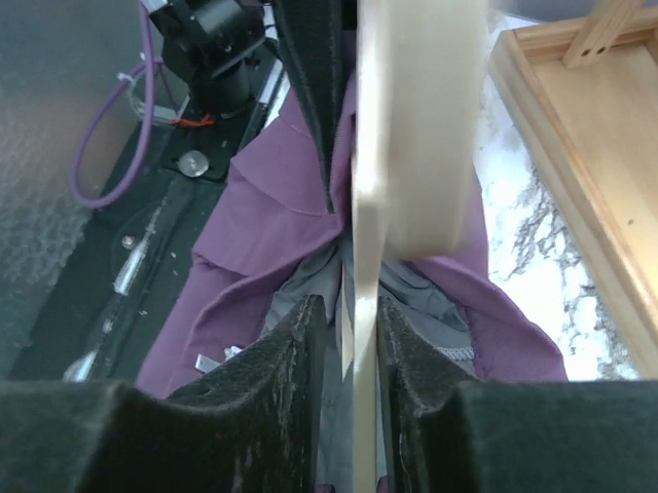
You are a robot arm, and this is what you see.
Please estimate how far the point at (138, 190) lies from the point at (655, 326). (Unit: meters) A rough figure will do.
0.50 meters
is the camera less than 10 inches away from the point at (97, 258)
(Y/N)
N
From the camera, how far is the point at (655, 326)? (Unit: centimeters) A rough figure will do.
36 centimeters
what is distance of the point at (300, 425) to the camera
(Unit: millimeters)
87 millimeters
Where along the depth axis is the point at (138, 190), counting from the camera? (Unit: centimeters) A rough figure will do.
46 centimeters
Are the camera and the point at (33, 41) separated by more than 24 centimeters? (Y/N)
Y
